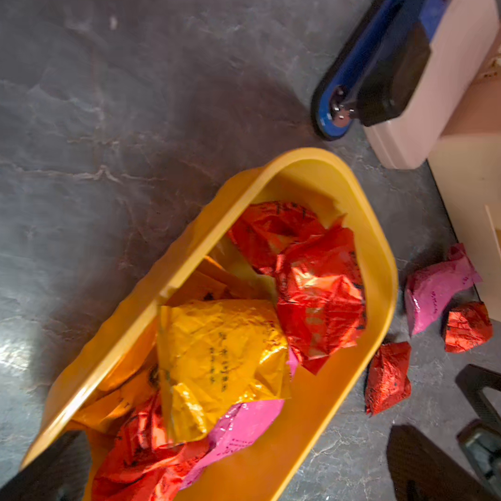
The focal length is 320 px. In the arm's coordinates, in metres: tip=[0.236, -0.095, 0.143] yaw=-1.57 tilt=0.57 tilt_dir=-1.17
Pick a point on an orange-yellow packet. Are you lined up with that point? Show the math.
Orange-yellow packet: pixel (222, 341)
Going straight down, the gripper lands at: (181, 361)
Offset right in the picture: about 0.023 m
Offset up in the picture: about 0.000 m
Picture right, in the arm's axes = (cos(yaw), sin(yaw)) = (cos(-1.57), sin(-1.57)) = (0.001, -1.000)
Picture up, in the arm's axes = (-sin(yaw), cos(yaw)) = (1.000, 0.001)
Move = offset right * picture right + offset up * picture up = 0.023 * (0.001, -1.000) + 0.000 * (1.000, 0.001) = (0.000, -0.023) m
New position = tip + move = (0.236, -0.095) + (0.000, -0.023) = (0.236, -0.118) m
Length of the move = sqrt(0.000^2 + (-0.023)^2) = 0.023 m
Lined up (within 0.02 m)? 0.023 >= 0.02, so no
